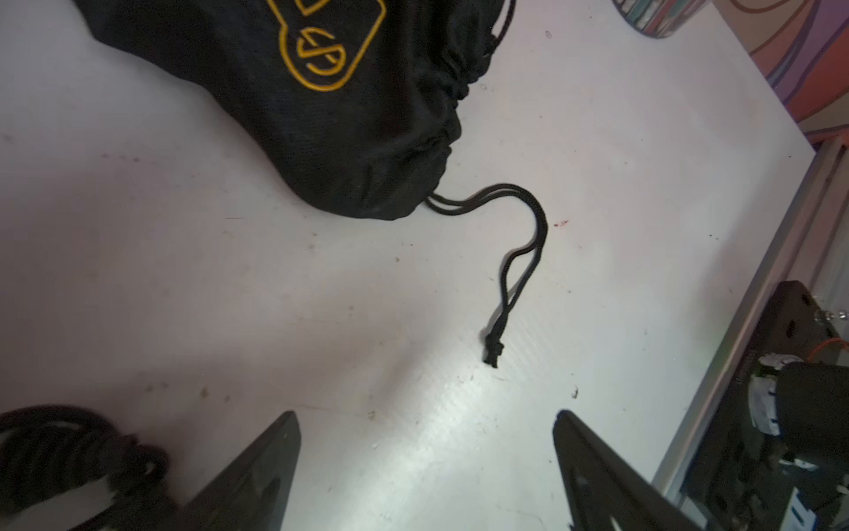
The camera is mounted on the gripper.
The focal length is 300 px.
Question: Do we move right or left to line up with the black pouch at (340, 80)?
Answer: Should be left.

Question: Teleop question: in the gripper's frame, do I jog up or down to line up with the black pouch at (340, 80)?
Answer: The gripper should go up.

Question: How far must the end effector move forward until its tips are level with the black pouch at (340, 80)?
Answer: About 7.3 centimetres along the axis.

